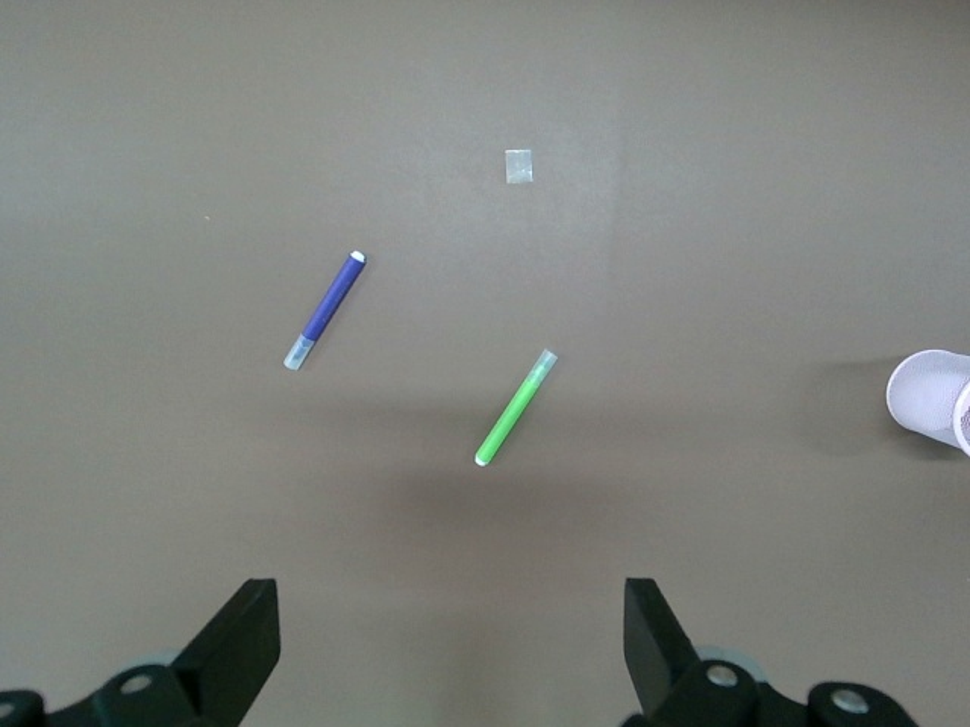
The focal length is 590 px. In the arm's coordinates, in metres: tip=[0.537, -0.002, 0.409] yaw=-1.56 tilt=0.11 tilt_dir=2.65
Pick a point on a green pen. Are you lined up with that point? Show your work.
Green pen: pixel (547, 359)
Going straight down, the gripper lands at: (500, 357)
Error right in the image ≈ 0.045 m
Error up in the image ≈ -0.002 m
Image right, in the arm's axes = (cos(yaw), sin(yaw)) = (cos(-1.56), sin(-1.56)) = (0.011, -1.000)
Image up, in the arm's axes = (-sin(yaw), cos(yaw)) = (1.000, 0.011)
Move = error right × image right + error up × image up = 0.045 × (0.011, -1.000) + (-0.002) × (1.000, 0.011) = (-0.002, -0.045) m
Goal = tip + move = (0.537, -0.002) + (-0.002, -0.045) = (0.535, -0.047) m
Length of the move = √((-0.002)² + (-0.045)²) = 0.045 m
Lined up (within 0.02 m)? 0.045 ≥ 0.02, so no
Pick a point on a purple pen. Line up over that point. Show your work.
Purple pen: pixel (355, 261)
Going straight down, the gripper lands at: (500, 357)
Error right in the image ≈ -0.135 m
Error up in the image ≈ 0.094 m
Image right, in the arm's axes = (cos(yaw), sin(yaw)) = (cos(-1.56), sin(-1.56)) = (0.011, -1.000)
Image up, in the arm's axes = (-sin(yaw), cos(yaw)) = (1.000, 0.011)
Move = error right × image right + error up × image up = -0.135 × (0.011, -1.000) + 0.094 × (1.000, 0.011) = (0.093, 0.136) m
Goal = tip + move = (0.537, -0.002) + (0.093, 0.136) = (0.630, 0.134) m
Length of the move = √(0.093² + 0.136²) = 0.165 m
Lined up already (within 0.02 m)? 0.165 ≥ 0.02, so no
